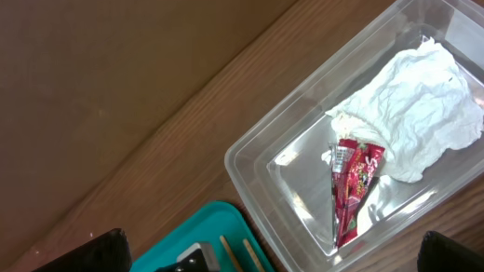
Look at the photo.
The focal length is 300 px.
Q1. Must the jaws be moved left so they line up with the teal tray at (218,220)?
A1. Yes

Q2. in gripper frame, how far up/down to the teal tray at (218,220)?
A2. Down by 0.252 meters

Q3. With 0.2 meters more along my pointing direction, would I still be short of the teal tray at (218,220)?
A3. Yes

